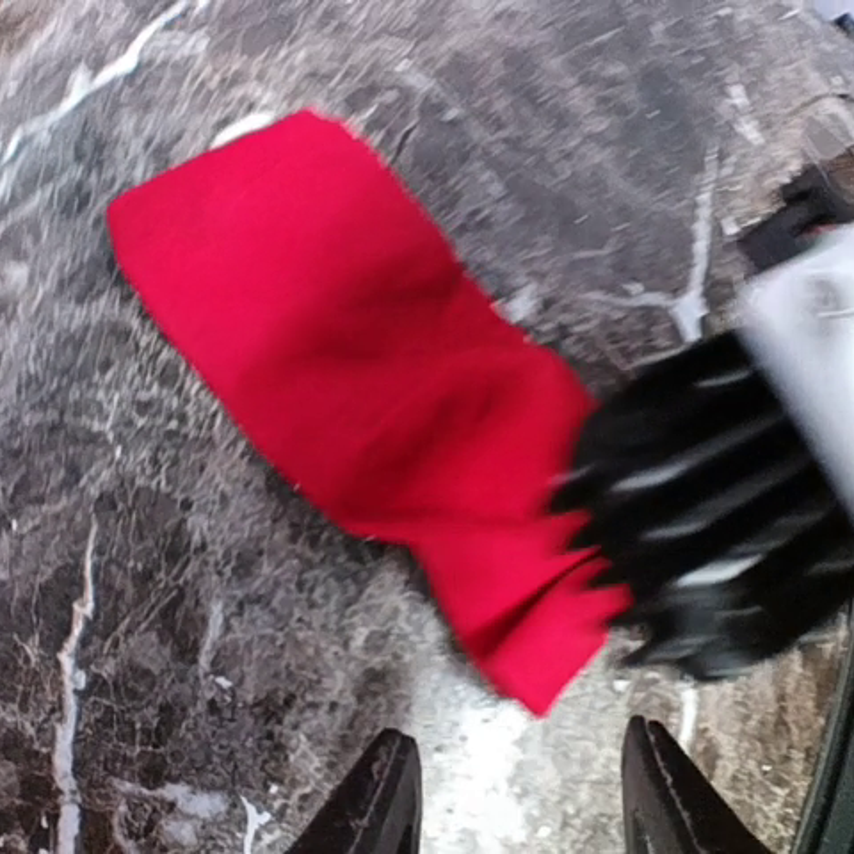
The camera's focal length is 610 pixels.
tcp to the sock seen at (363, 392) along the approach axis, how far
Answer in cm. 7.8 centimeters.
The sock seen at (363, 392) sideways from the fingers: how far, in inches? Left: 1.5 inches.
